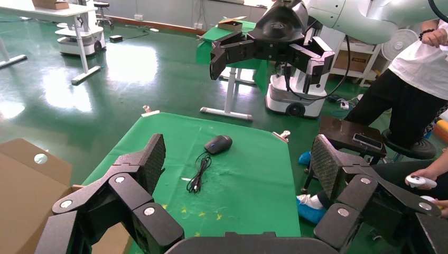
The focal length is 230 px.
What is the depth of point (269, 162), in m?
0.76
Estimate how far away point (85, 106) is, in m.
2.09
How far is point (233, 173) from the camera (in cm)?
69.7
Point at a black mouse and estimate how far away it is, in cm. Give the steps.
Position in the image: (218, 143)
Edges: (214, 137), (223, 152)
Span in pixels = sqrt((223 - 214)^2 + (152 - 137)^2) = 17 px
Physical span: about 5.7 cm
Depth = focal length * physical span / span in pixels = 230 * 5.7 / 17 = 77.1 cm
